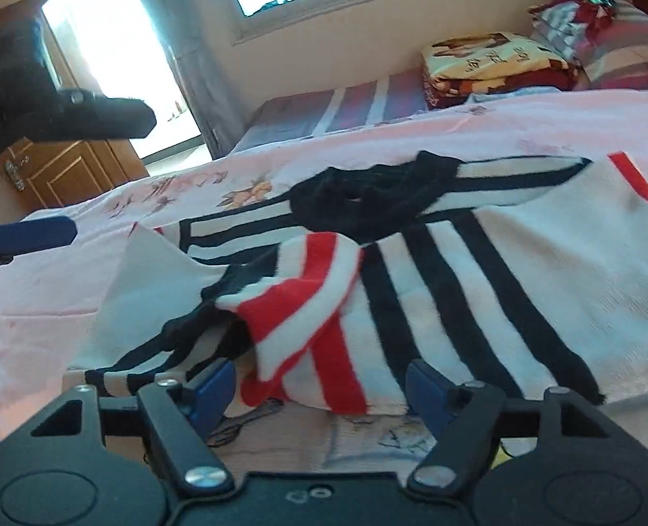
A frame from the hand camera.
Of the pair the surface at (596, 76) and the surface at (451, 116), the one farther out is the surface at (596, 76).
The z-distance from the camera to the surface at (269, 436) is 19.1 centimetres.
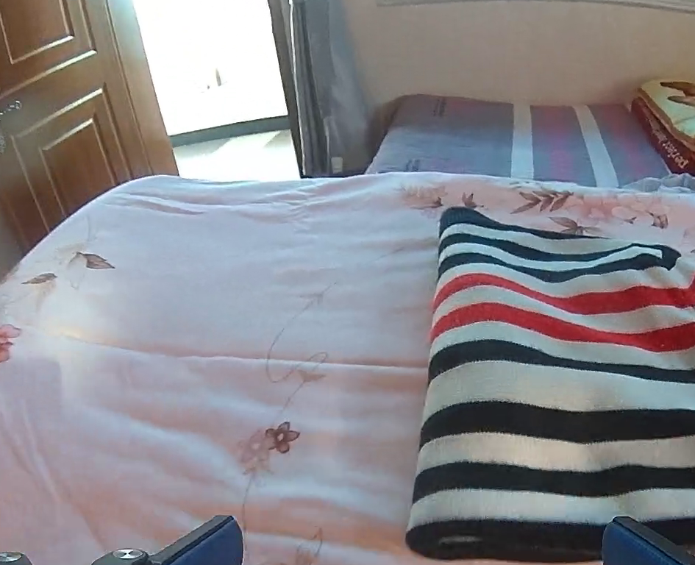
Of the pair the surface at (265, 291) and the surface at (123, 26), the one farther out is the surface at (123, 26).
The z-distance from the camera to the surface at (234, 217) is 59.2 centimetres.
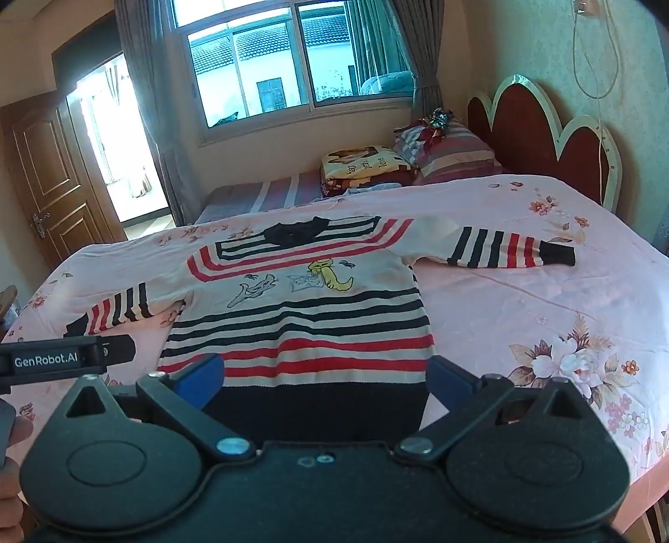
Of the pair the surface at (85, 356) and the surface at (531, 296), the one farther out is the surface at (531, 296).
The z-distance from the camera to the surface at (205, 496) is 4.1 centimetres.
